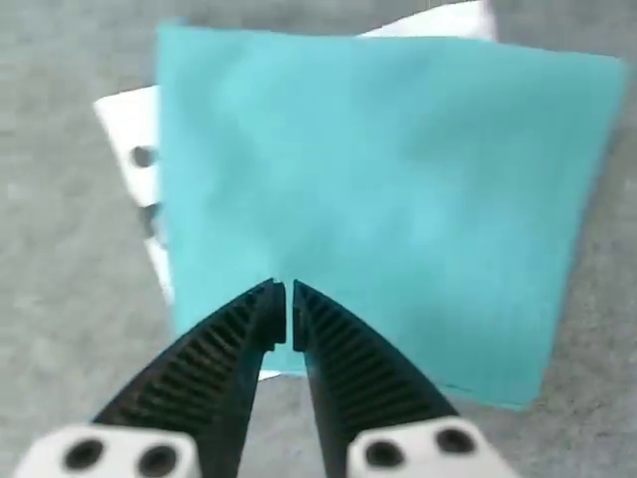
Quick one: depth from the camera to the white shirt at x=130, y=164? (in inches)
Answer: about 7.8 in
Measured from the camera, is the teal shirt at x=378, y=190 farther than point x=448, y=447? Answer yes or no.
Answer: yes
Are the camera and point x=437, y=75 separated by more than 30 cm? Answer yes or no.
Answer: no
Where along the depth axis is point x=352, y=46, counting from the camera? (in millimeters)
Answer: about 167 mm
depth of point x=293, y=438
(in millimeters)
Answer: about 248 mm
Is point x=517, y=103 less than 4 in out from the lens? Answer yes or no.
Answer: no
